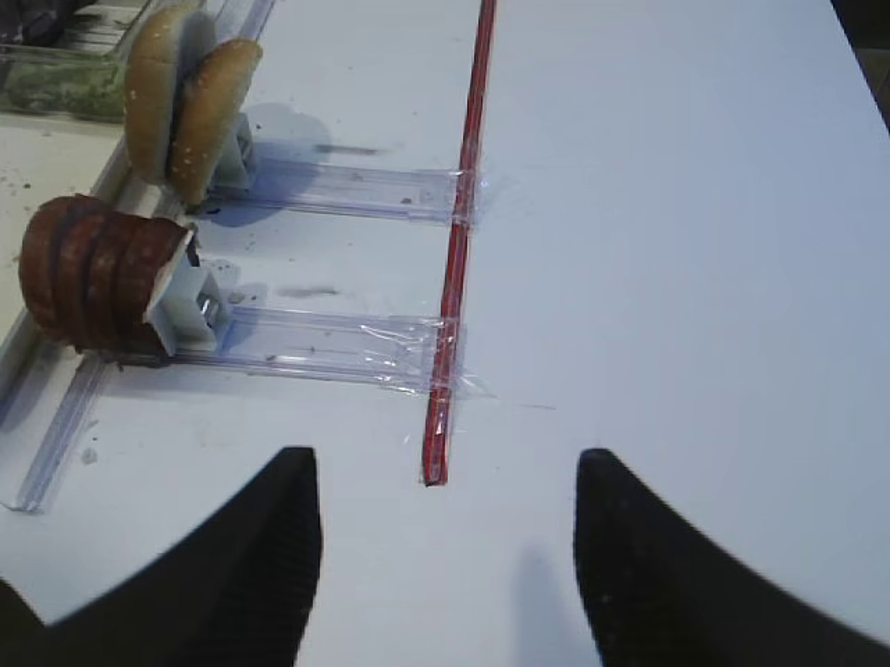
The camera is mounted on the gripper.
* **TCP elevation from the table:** 16.7 cm
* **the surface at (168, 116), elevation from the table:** 7.4 cm
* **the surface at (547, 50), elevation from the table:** 0.0 cm
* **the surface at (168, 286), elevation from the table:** 5.0 cm
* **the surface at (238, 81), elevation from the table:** 7.9 cm
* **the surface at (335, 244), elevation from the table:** 0.0 cm
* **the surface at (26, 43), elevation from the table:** 2.7 cm
